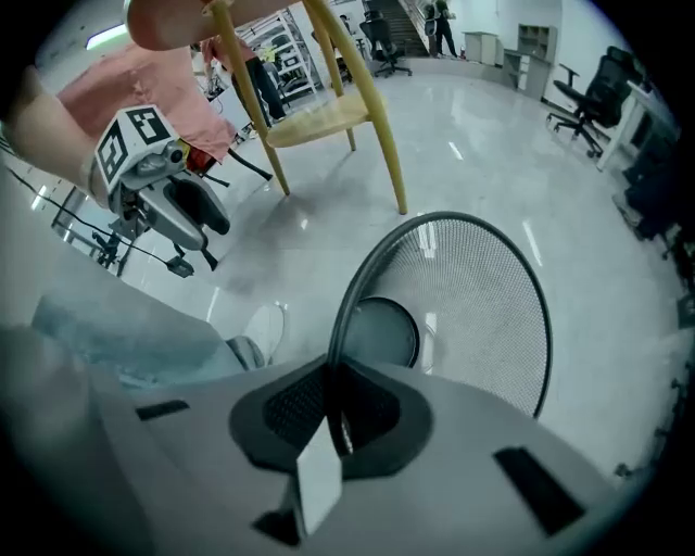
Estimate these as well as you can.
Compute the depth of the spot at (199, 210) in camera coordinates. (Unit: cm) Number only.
17.3
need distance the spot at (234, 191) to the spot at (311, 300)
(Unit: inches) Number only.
39.4
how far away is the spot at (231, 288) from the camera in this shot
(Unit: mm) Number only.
558
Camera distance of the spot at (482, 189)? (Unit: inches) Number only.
16.4
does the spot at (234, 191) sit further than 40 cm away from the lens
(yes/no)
yes
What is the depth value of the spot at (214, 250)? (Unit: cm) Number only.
70.6
